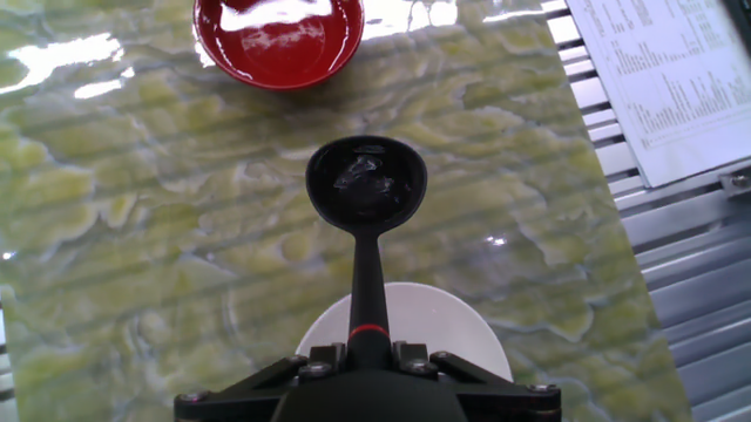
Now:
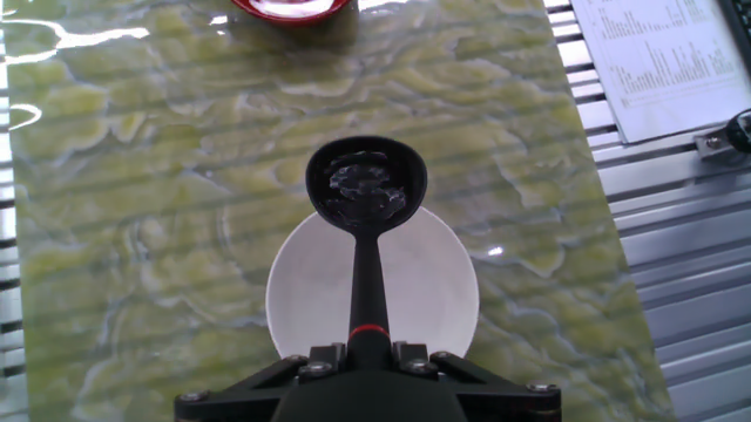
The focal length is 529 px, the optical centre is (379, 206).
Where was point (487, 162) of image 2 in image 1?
[505, 219]
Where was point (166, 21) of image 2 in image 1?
[149, 89]
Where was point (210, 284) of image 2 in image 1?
[220, 379]
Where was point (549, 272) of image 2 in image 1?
[578, 336]
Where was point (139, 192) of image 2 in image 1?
[135, 283]
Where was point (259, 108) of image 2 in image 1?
[259, 178]
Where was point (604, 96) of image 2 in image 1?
[623, 137]
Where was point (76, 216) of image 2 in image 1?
[70, 315]
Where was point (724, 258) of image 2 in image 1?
out of view
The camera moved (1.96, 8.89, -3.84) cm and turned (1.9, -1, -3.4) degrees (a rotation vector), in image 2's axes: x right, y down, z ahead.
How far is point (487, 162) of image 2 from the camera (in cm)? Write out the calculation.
In image 1: (505, 219)
Lens distortion: small
Without the rotation = (505, 219) rotated by (-1.9, 1, 3.4) degrees = (513, 244)
Disparity in y = 244 - 162 = 82 px
Pixels from centre = 244 - 206 = 38 px
Depth = (focal length × move down - pixels from centre × move ahead) / disparity = (529 × 8.89 - 38 × (-3.84)) / 82 = (4702.81 - (-145.92)) / 82 = 4848.73 / 82 = 59.1 cm
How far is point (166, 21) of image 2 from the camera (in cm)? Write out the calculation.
In image 1: (149, 89)
Lens distortion: small
Without the rotation = (149, 89) rotated by (-1.9, 1, 3.4) degrees = (168, 95)
Disparity in y = 95 - 21 = 74 px
Pixels from centre = 95 - 206 = -111 px
Depth = (focal length × move down - pixels from centre × move ahead) / disparity = (529 × 8.89 - (-111) × (-3.84)) / 74 = (4702.81 - 426.24) / 74 = 4276.57 / 74 = 57.8 cm
